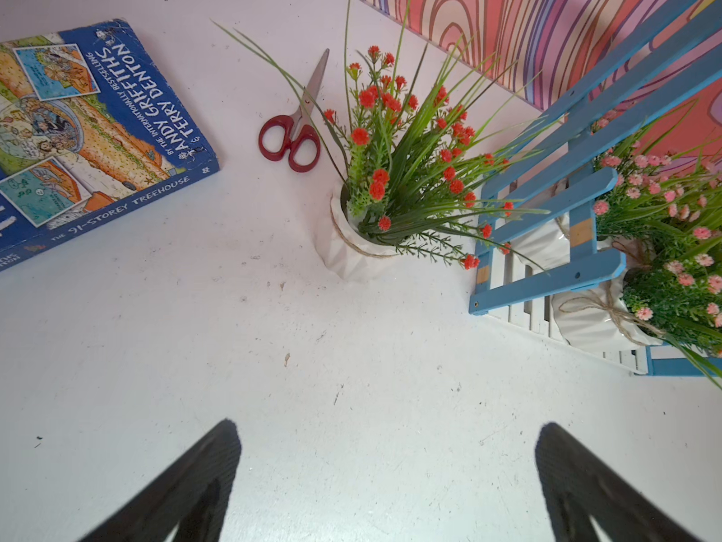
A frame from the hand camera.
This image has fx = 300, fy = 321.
Robot self-check: advance 30 centimetres in gripper direction; still short of the blue book at pixel (76, 138)? no
The blue book at pixel (76, 138) is the target. How far do I shift sideways and vertically to align? Roughly is fine. Spell it out. left: twenty-four centimetres; up: six centimetres
